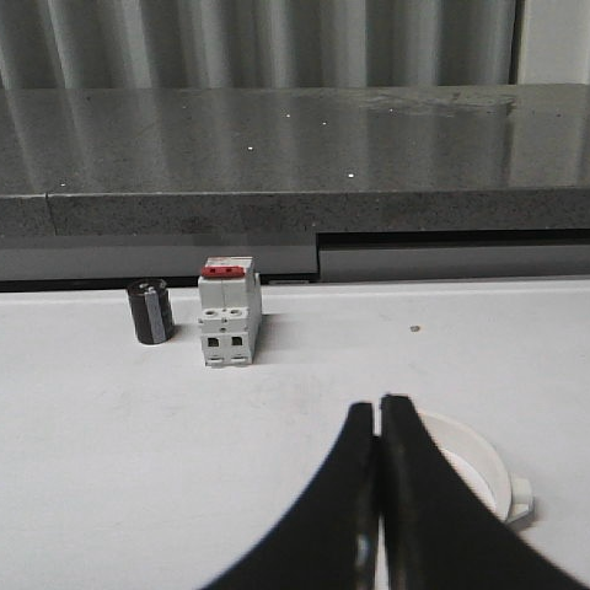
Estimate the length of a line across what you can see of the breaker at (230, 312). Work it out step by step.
True size ≈ 8.2 cm
Opposite edges: (230, 257), (230, 364)
Apparent size = 364 − 257 = 107 px
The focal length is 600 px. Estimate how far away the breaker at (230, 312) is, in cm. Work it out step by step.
Distance = focal length × true size ÷ apparent size = 600 × 8.2 ÷ 107 = 46.0 cm
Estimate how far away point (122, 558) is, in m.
0.311
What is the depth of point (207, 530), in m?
0.327
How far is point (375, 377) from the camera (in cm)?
44.9
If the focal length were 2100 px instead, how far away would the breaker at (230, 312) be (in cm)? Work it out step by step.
Distance = focal length × true size ÷ apparent size = 2100 × 8.2 ÷ 107 = 160.9 cm
